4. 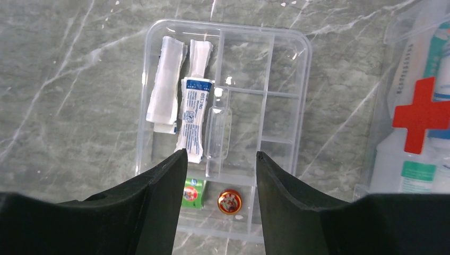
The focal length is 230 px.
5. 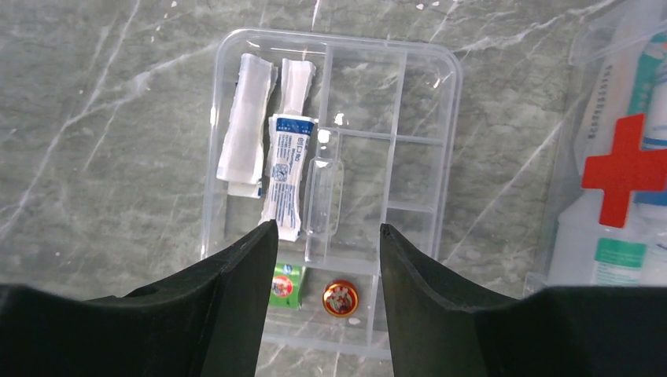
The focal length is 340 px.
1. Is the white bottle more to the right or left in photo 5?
right
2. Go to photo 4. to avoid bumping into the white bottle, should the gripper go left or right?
left
